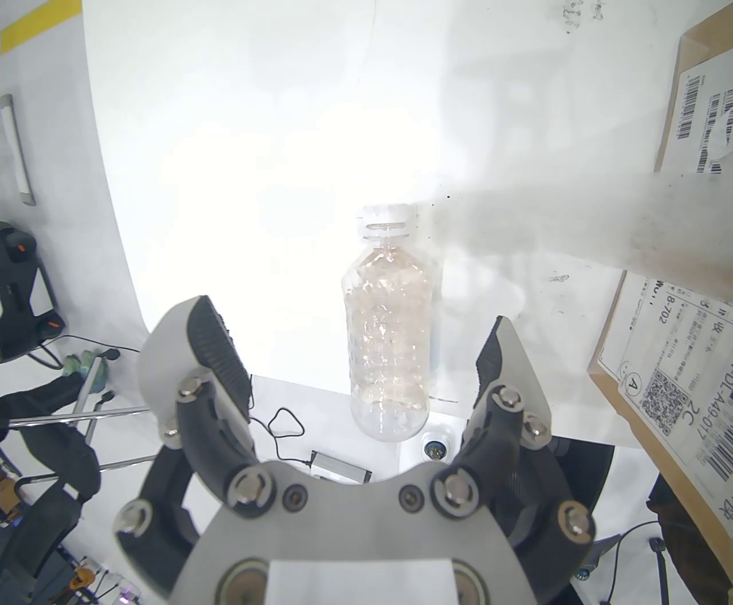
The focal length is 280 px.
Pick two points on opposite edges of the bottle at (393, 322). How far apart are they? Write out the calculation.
Physical size: about 6.4 cm
Edges: (347, 326), (431, 320)
Size in the image = sqrt((431 - 347)^2 + (326 - 320)^2) = 84 px
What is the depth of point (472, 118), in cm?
17.6
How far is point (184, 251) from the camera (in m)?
0.278
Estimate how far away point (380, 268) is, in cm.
19.3
